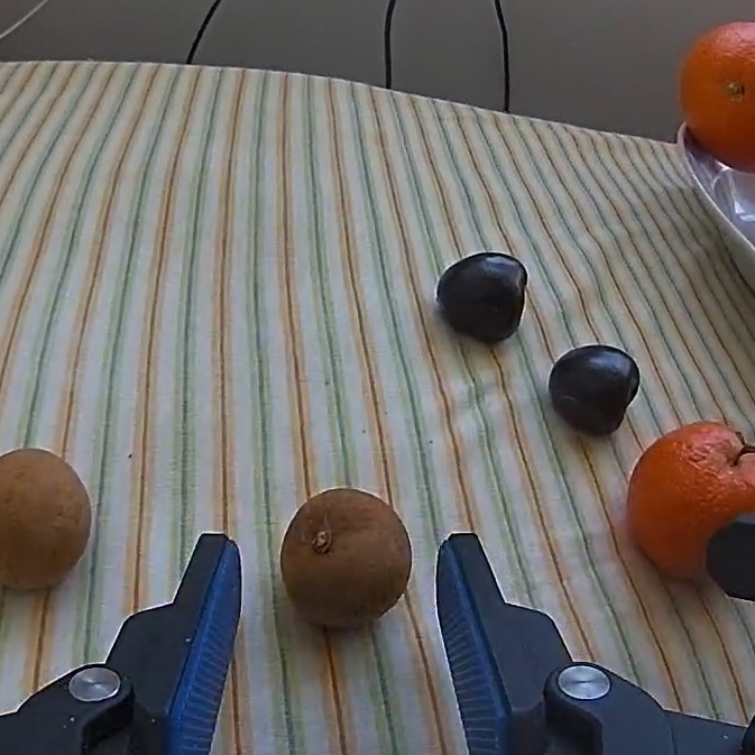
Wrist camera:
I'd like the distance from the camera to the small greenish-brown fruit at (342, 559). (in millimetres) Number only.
119
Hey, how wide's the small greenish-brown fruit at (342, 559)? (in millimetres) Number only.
24
